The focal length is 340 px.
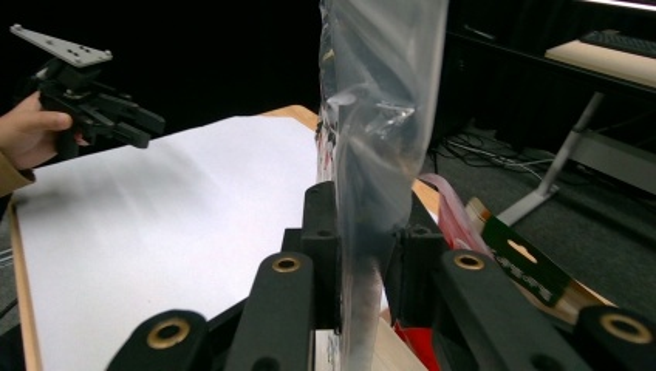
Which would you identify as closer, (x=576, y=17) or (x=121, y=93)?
(x=121, y=93)

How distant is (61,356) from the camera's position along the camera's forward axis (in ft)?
1.096

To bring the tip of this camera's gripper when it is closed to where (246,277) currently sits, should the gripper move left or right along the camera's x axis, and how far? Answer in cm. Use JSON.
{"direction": "left", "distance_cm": 11.0}

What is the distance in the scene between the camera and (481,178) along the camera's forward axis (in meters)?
1.806

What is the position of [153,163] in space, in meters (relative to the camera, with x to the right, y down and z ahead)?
(-0.308, -0.040, 0.594)

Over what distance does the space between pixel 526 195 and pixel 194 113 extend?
1.617 metres

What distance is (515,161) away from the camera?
194.0cm

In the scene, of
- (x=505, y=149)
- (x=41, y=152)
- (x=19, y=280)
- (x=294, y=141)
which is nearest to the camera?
(x=19, y=280)

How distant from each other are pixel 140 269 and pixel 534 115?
6.962 feet

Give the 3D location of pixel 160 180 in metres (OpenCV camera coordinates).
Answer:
(-0.279, -0.009, 0.558)

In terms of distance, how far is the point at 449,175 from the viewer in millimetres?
1804

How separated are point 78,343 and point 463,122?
218.1 cm

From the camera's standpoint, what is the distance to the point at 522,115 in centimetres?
196.0

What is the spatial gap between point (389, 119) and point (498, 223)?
250mm

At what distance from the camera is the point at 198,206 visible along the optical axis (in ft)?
1.693

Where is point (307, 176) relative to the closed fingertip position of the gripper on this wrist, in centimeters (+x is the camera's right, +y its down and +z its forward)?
(-4.5, -2.2, 48.2)

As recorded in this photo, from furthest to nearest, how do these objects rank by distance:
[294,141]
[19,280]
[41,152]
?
[294,141] > [41,152] > [19,280]

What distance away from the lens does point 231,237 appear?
18.58 inches

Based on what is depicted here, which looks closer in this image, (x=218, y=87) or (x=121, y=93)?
(x=121, y=93)

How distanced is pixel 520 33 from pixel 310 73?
3.719ft

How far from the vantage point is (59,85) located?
1.373ft

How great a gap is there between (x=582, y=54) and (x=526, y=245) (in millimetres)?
1115

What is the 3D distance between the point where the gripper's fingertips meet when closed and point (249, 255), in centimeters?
36.5

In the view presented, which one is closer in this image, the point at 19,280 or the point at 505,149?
the point at 19,280

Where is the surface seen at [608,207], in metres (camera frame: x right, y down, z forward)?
(1.405, 0.112, 1.667)

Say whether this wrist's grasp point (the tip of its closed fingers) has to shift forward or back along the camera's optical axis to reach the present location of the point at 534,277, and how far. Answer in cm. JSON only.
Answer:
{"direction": "forward", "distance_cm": 15.6}

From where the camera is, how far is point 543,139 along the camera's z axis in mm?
1967
